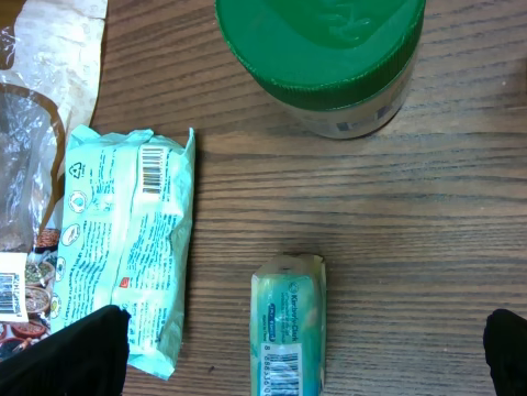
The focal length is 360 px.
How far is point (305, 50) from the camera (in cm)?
10.7
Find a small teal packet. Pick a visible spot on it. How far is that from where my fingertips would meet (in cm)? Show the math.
Where the fingertips would meet: at (314, 327), depth ≈ 9.5 cm
Small teal packet: at (289, 319), depth ≈ 13.9 cm
Forward = object depth − fingertip depth = 13.9 − 9.5 = 4.4 cm
Right of the fingertips ≈ -1.0 cm
Down from the fingertips ≈ 1.3 cm
Distance = √(forward² + right² + down²) = √(4.4² + (-1.0)² + 1.3²) = 4.7 cm
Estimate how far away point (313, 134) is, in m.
0.19
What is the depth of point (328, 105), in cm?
11.8
